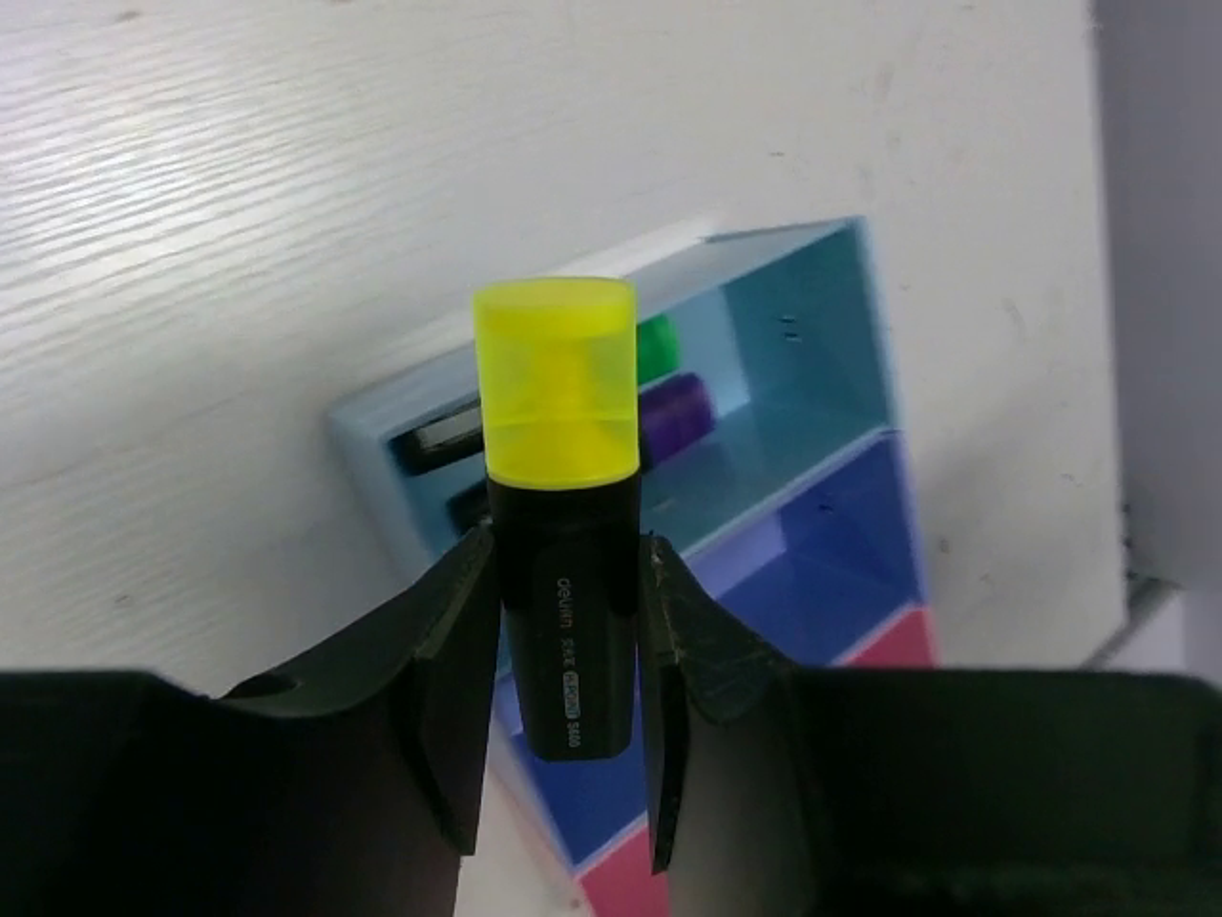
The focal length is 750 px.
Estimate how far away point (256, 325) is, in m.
0.221
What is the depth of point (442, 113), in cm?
23.7
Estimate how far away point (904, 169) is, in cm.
34.3
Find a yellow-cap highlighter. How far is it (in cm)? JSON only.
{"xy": [554, 335], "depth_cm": 11.5}
